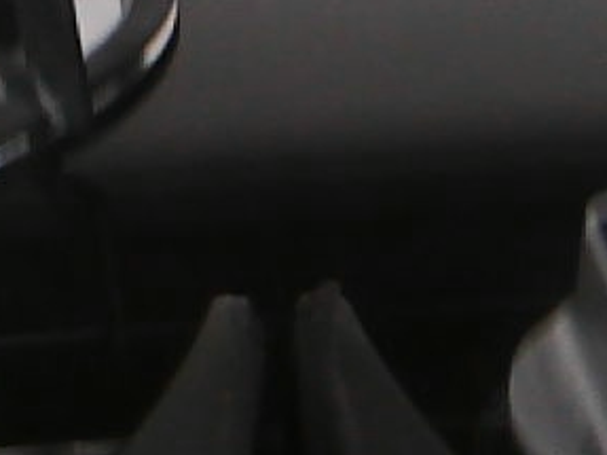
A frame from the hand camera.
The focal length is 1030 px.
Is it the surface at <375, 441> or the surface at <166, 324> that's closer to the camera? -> The surface at <375, 441>.
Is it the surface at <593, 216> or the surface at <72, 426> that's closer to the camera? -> The surface at <593, 216>.
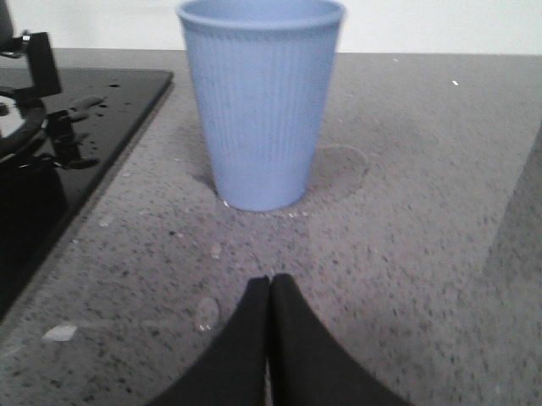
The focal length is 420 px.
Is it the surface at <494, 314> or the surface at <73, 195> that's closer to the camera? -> The surface at <494, 314>.
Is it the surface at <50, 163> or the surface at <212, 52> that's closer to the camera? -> The surface at <212, 52>.
